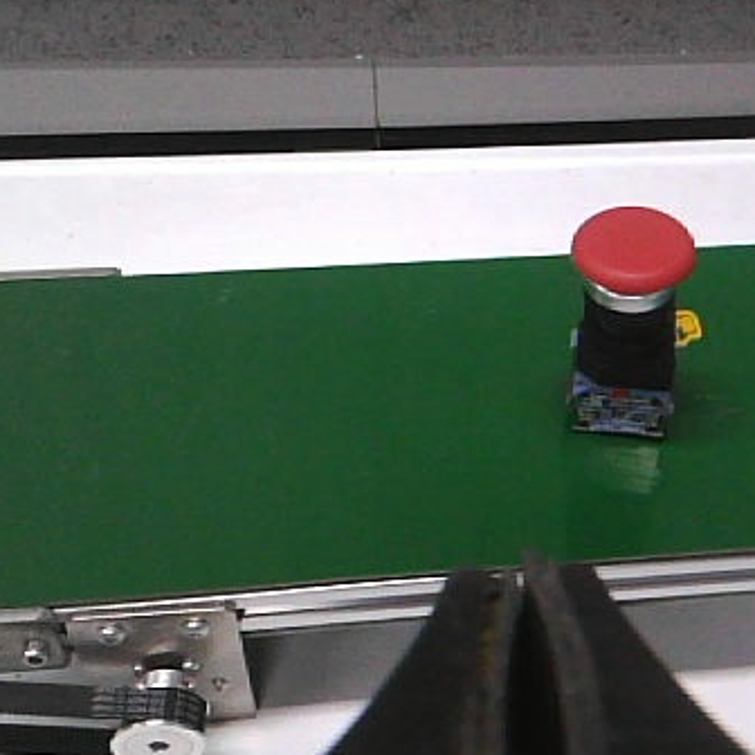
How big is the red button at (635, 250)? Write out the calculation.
Physical size ~ 3.7 cm
Opposite edges: (574, 250), (695, 250)
Size in the image = 695 - 574 = 121 px
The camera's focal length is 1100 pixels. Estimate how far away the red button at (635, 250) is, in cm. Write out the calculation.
Distance from the camera = focal length * physical size / size in the image = 1100 * 3.7 / 121 = 33.6 cm
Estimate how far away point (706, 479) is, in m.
0.366
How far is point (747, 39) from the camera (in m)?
0.575
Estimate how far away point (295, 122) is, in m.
0.599
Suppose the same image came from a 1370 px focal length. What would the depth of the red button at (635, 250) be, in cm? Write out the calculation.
Distance from the camera = focal length * physical size / size in the image = 1370 * 3.7 / 121 = 41.9 cm
